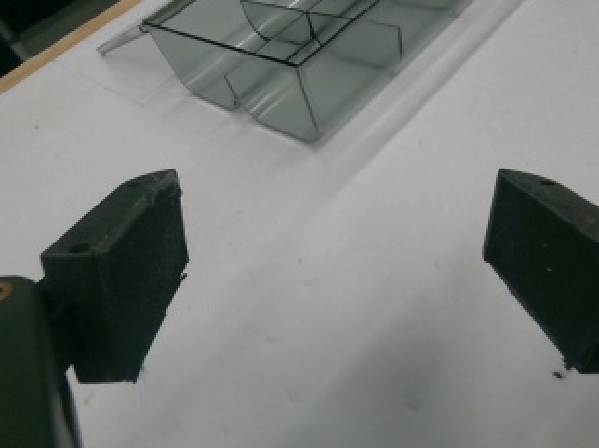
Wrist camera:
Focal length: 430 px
Question: Which one is more distant from the lens: the spot at pixel (258, 279) or the spot at pixel (535, 37)?
Answer: The spot at pixel (535, 37).

Question: Quick check: how far is the spot at pixel (463, 320) from the spot at pixel (455, 30)?
Answer: 167 mm.

Question: Calculate the distance from the spot at pixel (258, 279) to the spot at pixel (535, 37).
Answer: 176 mm.

